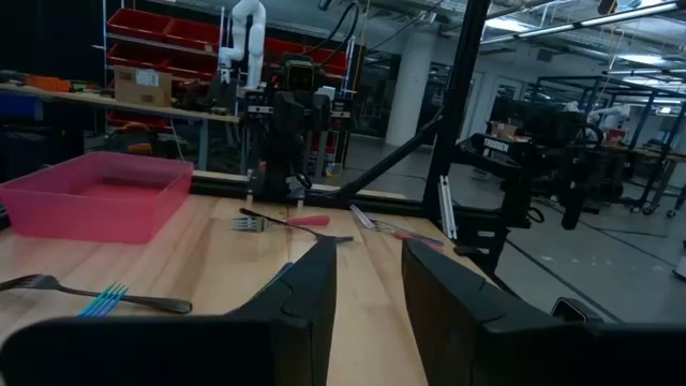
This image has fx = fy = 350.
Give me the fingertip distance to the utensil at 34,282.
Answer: about 16.8 in
